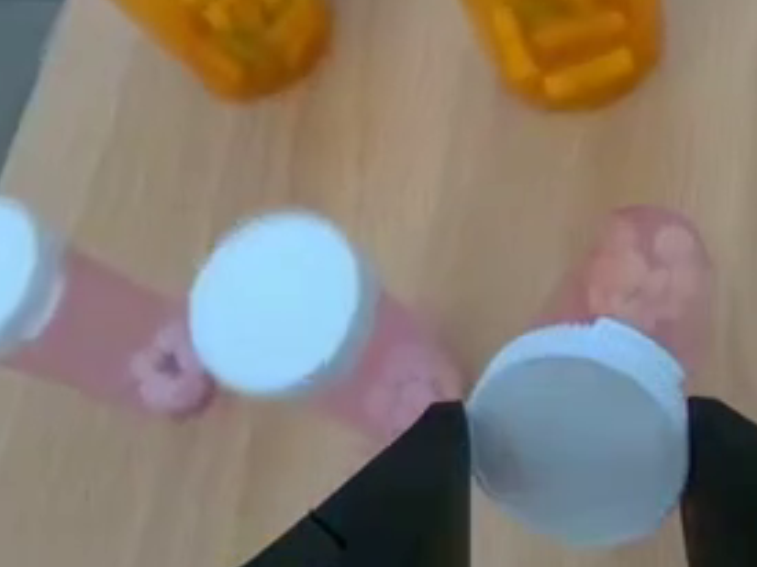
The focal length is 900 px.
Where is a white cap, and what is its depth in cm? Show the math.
Position in the image: (579, 400)
Endpoints: (570, 325), (586, 542)
Span in the image = sqrt((586 - 570)^2 + (542 - 325)^2) = 218 px
Actual span ≈ 2.4 cm
Depth = focal length * actual span / span in the image = 900 * 2.4 / 218 = 9.9 cm
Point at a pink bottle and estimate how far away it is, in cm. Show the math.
Position in the image: (304, 334)
Endpoints: (252, 395), (378, 285)
Span in the image = sqrt((378 - 252)^2 + (395 - 285)^2) = 167 px
Actual span ≈ 2.3 cm
Depth = focal length * actual span / span in the image = 900 * 2.3 / 167 = 12.4 cm
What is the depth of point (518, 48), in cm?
17.5
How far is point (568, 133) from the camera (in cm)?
19.0
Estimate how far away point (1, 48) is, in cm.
162.4
